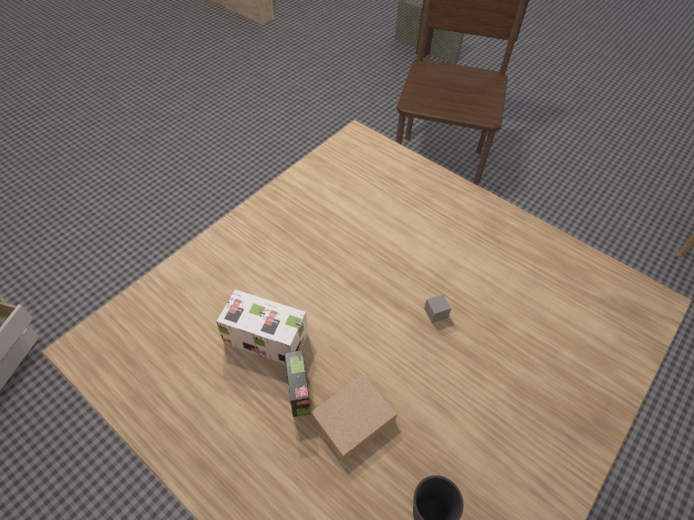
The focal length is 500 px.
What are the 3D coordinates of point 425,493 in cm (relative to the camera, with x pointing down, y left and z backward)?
(33.2, -11.1, -71.2)

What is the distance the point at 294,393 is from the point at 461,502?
27.6 centimetres

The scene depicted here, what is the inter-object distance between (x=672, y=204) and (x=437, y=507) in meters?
2.336

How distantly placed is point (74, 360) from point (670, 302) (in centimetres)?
108.6

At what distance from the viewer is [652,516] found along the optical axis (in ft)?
5.242

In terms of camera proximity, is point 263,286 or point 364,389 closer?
point 364,389

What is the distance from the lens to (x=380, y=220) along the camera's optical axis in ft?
3.492

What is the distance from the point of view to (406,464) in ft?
2.503

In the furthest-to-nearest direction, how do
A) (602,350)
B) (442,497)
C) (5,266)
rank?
1. (5,266)
2. (602,350)
3. (442,497)

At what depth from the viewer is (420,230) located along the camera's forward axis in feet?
3.442

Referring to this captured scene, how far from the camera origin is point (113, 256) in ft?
7.136

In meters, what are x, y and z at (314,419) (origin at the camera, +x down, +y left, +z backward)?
(0.250, 0.051, -0.785)

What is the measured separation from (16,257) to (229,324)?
1.822 metres

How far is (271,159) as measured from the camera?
2.572 metres

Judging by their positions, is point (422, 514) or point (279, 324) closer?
point (422, 514)

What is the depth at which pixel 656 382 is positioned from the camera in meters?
1.876

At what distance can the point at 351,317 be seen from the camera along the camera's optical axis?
0.918 m
